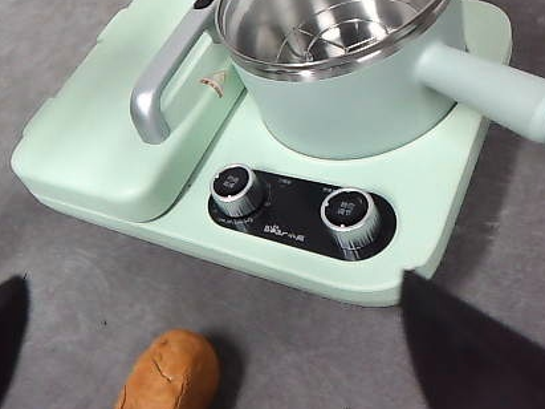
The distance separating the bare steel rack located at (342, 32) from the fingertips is 29 cm.
